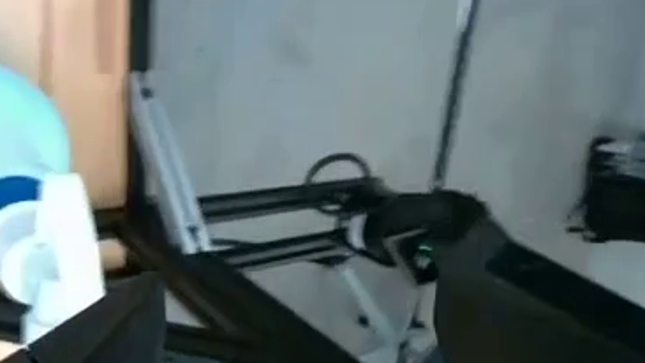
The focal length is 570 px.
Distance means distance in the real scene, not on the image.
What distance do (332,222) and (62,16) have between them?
13.23 inches

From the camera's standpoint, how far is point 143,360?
8.6 centimetres

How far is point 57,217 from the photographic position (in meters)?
0.196

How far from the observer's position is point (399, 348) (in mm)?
2105

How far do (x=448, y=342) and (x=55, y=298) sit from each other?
156mm

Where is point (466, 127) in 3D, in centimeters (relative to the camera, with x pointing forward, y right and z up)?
(219.4, 52.2, 19.7)

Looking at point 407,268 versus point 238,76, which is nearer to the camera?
point 407,268

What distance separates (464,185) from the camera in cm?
229.8

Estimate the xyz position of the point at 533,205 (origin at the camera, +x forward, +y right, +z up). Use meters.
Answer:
(2.679, 0.933, -0.109)

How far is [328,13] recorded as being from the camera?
163.2cm

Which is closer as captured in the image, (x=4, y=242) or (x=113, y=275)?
(x=4, y=242)

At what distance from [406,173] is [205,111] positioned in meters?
0.847

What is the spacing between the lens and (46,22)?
0.379 metres

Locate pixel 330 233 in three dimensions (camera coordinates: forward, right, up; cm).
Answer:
(60.0, 0.6, -5.4)

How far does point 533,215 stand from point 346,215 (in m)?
2.322

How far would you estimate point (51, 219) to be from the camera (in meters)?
0.195

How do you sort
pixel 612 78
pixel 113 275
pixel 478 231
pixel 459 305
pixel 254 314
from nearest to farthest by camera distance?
pixel 459 305, pixel 254 314, pixel 113 275, pixel 478 231, pixel 612 78

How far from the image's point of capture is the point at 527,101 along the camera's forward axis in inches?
94.48

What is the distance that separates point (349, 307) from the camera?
2.057 meters

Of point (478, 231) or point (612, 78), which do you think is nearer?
point (478, 231)

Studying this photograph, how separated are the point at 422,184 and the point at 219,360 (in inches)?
74.69

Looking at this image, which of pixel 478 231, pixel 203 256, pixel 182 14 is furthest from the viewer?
pixel 182 14

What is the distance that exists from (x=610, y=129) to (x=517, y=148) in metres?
0.742
